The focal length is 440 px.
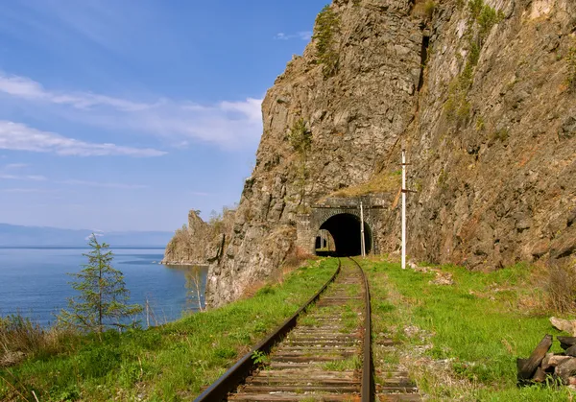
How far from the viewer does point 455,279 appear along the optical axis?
1761 cm

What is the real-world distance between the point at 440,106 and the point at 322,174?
2053cm

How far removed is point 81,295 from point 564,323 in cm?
1587

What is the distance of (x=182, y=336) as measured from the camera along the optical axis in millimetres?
9258

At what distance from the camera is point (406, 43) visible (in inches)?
2197

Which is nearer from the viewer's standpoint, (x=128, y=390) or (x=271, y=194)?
(x=128, y=390)

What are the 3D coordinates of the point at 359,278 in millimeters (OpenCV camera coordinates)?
(3389, 3685, 20859)

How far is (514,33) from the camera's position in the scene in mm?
22500

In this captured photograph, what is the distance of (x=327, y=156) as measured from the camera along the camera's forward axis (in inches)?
2189

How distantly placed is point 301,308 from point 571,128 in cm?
1093

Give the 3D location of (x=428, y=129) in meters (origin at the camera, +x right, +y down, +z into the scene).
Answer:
(12.23, -6.26, 38.28)

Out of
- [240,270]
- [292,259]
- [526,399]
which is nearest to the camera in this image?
[526,399]

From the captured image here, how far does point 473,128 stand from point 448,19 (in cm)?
3078

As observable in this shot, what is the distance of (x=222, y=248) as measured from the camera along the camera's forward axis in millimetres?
67812

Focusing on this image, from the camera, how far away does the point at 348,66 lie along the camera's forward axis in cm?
5866

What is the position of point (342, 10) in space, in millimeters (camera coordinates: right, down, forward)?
(8303, -29243, 67375)

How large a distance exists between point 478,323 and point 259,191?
4923 centimetres

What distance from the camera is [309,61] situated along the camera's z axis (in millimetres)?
69250

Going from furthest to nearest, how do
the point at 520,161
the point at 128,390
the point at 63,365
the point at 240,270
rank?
the point at 240,270 → the point at 520,161 → the point at 63,365 → the point at 128,390

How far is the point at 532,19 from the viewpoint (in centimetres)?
2111

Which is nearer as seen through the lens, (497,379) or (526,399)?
(526,399)

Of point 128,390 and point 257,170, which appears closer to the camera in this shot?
point 128,390

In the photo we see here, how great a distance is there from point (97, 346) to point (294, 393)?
5.00 meters
